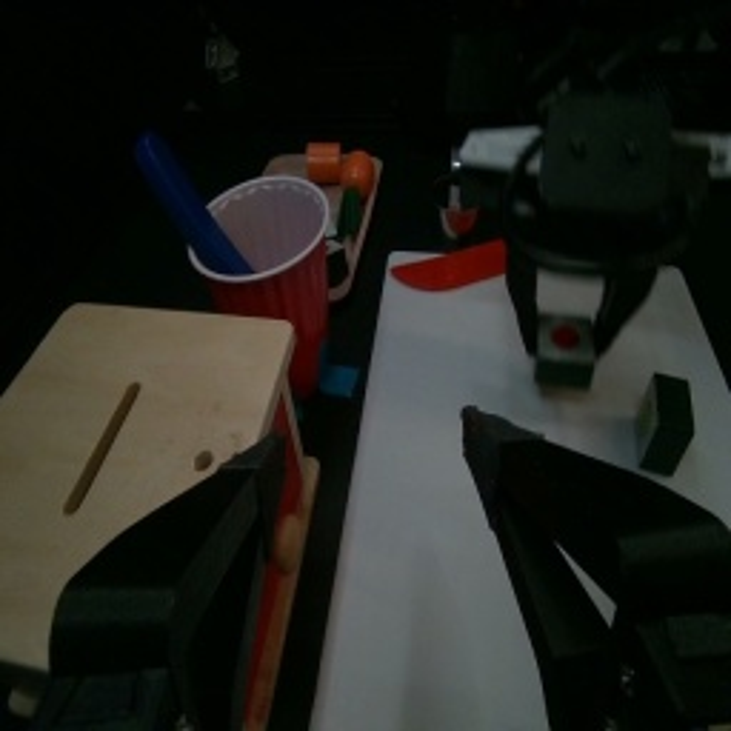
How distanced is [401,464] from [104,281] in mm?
322

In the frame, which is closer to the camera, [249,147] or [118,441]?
[118,441]

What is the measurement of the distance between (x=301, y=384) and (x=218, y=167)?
312 millimetres

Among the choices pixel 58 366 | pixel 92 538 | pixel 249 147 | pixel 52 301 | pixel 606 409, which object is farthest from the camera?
pixel 249 147

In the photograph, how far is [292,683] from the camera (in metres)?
0.219

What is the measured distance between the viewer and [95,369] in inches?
8.23

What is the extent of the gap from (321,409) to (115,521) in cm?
15.6

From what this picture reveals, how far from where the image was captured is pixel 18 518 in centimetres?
17.0

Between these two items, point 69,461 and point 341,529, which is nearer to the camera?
point 69,461

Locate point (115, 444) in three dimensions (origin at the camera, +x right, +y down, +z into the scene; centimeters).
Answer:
(-10.5, 2.4, 18.5)

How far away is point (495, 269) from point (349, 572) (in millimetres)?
226

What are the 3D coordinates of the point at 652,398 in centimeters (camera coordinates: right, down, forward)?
(16.6, 1.3, 25.8)

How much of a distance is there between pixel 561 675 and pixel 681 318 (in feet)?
1.020

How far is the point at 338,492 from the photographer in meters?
0.273

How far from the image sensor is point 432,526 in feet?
0.842

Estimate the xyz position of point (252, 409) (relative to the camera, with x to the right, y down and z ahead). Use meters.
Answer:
(-0.048, 0.013, 0.189)

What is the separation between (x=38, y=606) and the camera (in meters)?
0.151

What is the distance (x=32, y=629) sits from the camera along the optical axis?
0.483 feet

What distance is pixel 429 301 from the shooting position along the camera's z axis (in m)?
0.359

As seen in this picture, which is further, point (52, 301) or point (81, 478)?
point (52, 301)

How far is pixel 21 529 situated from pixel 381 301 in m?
0.259

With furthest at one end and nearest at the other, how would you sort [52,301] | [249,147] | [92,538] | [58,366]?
[249,147] → [52,301] → [58,366] → [92,538]

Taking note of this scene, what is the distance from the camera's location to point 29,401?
0.662ft
